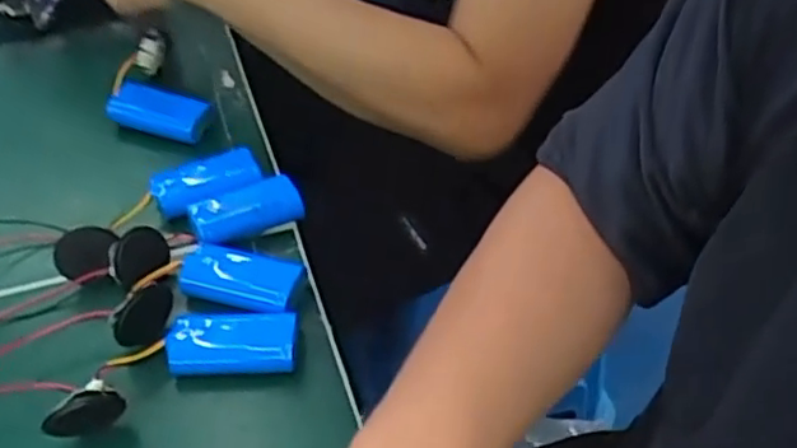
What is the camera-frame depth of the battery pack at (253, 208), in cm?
49.9
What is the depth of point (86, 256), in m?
0.454
